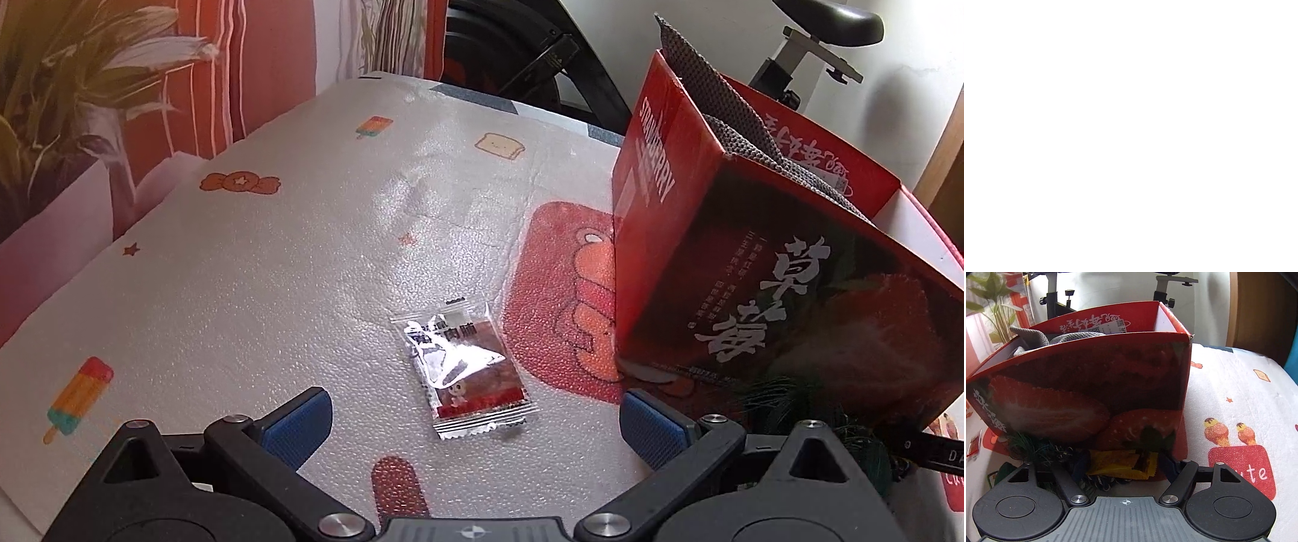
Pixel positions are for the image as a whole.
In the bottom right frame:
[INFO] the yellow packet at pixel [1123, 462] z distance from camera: 13.6cm.
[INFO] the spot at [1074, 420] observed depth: 13.8cm.
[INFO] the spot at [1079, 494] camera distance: 6.1cm.
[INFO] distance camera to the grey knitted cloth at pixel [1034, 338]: 22.8cm.
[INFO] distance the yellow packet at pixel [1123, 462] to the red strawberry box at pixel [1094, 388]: 7.1cm.
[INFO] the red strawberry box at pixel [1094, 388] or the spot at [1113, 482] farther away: The spot at [1113, 482].
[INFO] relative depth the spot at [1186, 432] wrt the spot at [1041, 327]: -9.2cm.
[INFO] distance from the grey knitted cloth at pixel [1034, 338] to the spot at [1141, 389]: 25.4cm.
